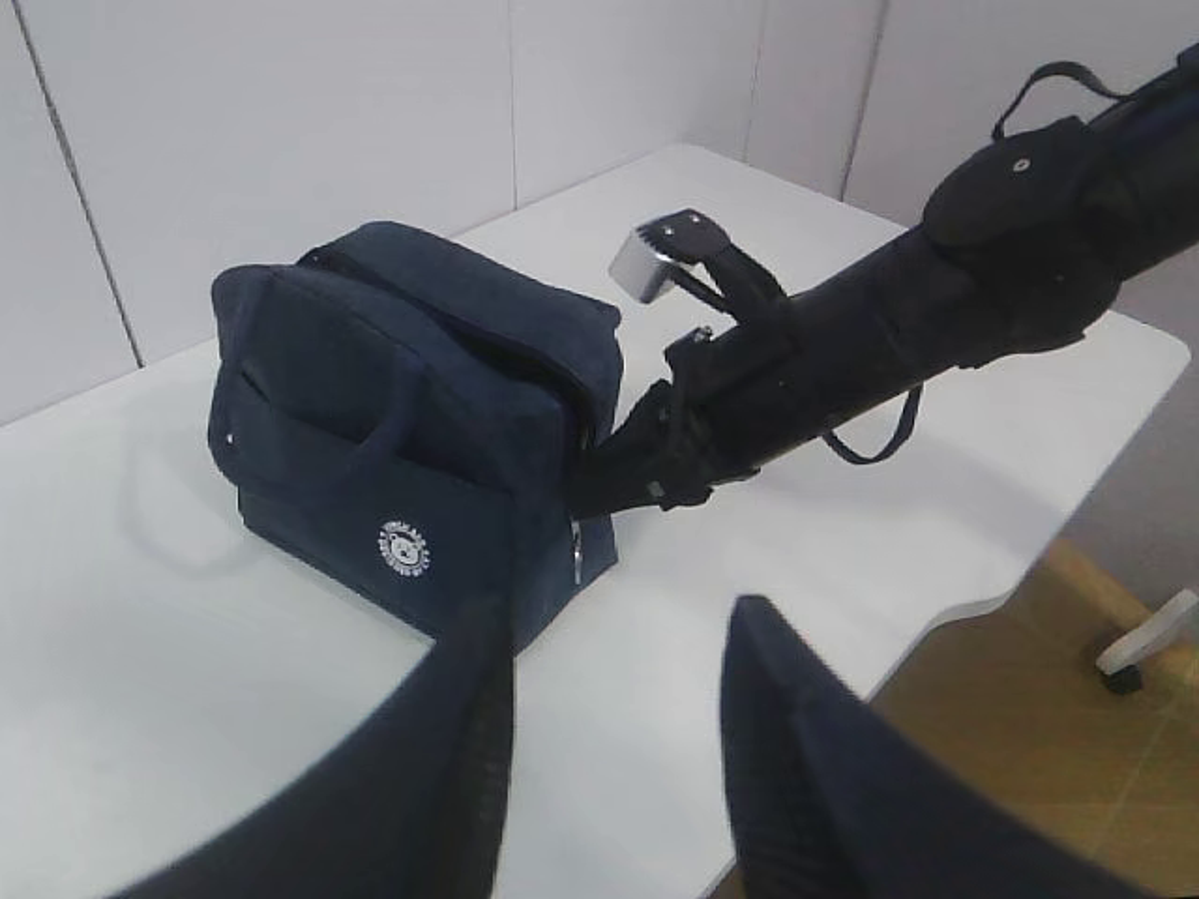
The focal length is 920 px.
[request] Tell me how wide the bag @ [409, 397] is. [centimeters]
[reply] About 21.1 cm
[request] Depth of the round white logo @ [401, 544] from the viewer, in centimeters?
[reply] About 48.6 cm
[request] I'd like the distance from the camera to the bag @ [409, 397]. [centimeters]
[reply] About 43.0 cm
